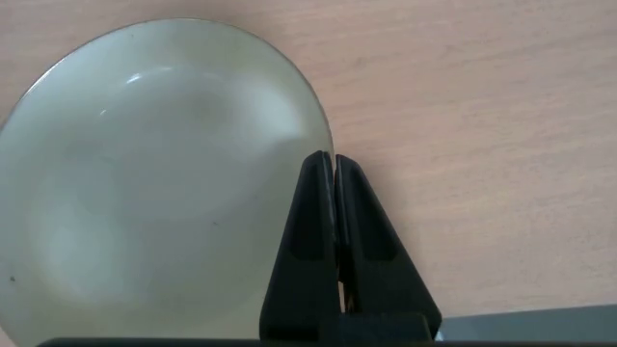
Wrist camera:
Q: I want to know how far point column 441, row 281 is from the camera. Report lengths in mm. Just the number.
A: 135
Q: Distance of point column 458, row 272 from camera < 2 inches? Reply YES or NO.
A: NO
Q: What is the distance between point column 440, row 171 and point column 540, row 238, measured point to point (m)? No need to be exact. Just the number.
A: 0.05
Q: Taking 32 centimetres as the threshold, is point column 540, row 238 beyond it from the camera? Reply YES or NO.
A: NO
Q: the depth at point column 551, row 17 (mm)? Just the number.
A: 147
